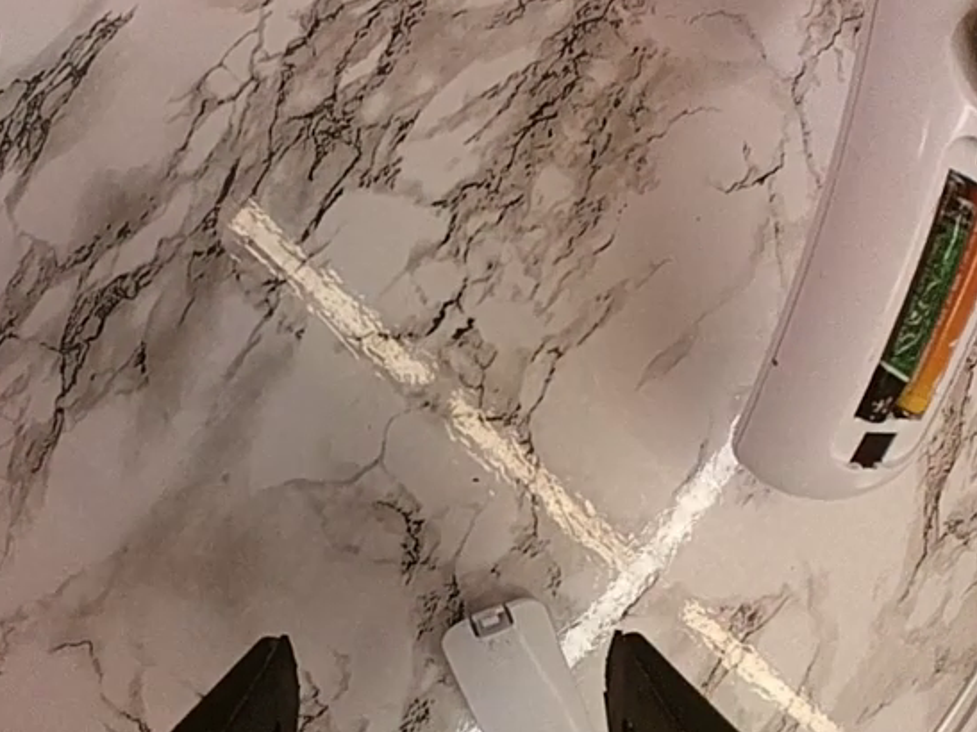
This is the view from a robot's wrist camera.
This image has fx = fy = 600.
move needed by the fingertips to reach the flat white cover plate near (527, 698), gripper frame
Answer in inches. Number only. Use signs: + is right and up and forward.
[0.8, -2.1, 1.1]
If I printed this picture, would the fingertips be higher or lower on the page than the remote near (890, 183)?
lower
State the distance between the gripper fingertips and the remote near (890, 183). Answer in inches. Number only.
4.1
